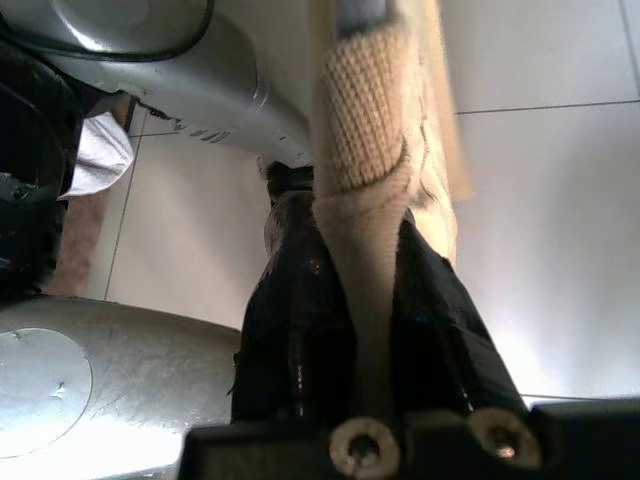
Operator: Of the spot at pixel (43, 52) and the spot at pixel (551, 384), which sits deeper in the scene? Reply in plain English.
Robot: Probably the spot at pixel (551, 384).
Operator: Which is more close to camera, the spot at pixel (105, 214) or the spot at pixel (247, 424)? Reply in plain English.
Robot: Should be the spot at pixel (247, 424).
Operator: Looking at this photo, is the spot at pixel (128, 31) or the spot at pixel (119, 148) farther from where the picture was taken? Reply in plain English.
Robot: Farther: the spot at pixel (119, 148)
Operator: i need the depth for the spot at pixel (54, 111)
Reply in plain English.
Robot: It's roughly 22.6 cm from the lens.
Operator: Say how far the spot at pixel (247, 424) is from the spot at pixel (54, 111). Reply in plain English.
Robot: Estimated: 23.7 cm.
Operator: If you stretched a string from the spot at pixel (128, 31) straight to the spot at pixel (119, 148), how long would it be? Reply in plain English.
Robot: I'd say 72.1 cm.
